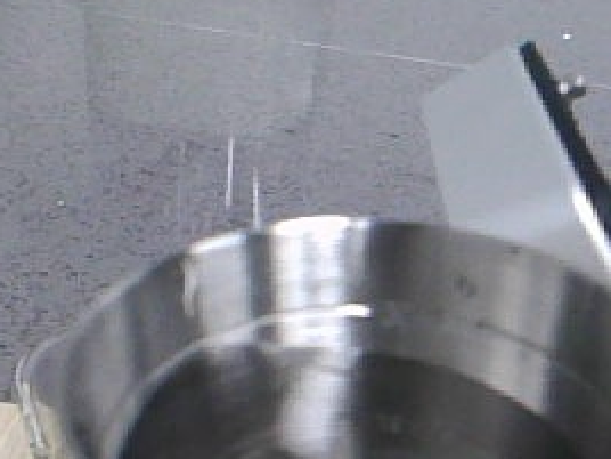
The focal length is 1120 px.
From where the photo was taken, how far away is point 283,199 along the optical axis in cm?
49.5

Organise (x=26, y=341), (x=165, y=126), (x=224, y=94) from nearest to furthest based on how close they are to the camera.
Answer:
(x=26, y=341), (x=165, y=126), (x=224, y=94)

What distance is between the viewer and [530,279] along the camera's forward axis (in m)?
0.10

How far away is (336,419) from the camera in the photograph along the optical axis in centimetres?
11.4

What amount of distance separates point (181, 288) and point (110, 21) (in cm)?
59.7

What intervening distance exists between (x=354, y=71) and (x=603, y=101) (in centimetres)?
14.7

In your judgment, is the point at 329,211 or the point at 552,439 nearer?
the point at 552,439

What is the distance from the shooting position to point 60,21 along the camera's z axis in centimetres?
66.7

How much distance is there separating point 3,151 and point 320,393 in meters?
0.42

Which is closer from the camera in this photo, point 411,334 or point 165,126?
point 411,334

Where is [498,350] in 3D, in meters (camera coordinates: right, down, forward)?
(0.019, 0.012, 0.108)

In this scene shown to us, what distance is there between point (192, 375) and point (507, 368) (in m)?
0.03

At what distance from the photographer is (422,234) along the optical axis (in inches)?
4.30

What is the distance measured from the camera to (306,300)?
11.2 centimetres

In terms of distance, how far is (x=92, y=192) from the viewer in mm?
480

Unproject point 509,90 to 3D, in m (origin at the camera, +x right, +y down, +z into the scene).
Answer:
(0.039, -0.027, 0.216)

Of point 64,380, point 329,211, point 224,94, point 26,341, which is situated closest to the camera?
point 64,380

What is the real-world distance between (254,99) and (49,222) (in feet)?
0.57

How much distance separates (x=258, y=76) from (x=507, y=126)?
0.43 meters

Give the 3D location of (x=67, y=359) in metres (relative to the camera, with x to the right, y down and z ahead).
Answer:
(-0.019, 0.010, 0.089)

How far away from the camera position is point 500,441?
10.9 cm

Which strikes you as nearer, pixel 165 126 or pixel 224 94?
pixel 165 126

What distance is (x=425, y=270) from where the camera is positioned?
11.0 centimetres
